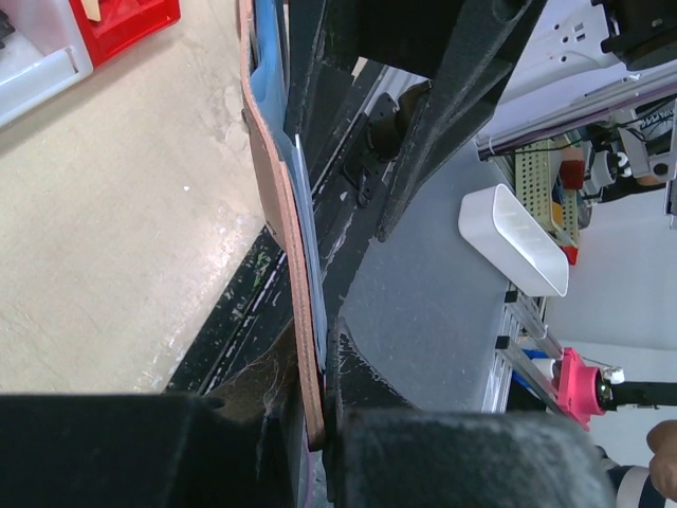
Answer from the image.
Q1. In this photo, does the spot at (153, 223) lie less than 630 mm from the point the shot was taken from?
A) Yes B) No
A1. A

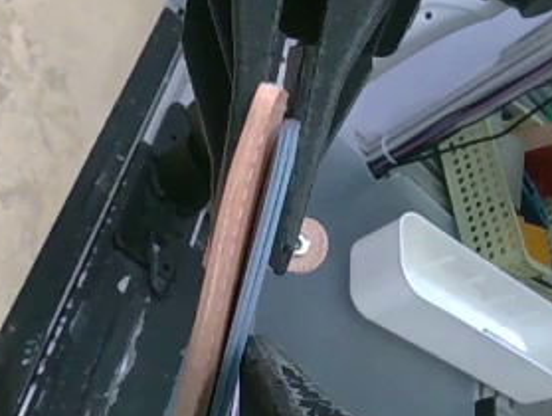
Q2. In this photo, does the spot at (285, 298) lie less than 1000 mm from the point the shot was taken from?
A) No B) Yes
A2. B

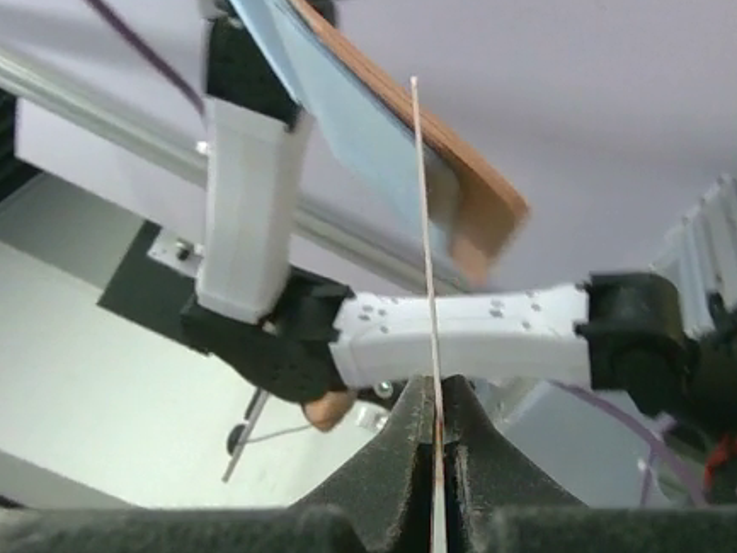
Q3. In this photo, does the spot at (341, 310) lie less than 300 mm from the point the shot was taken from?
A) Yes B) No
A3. B

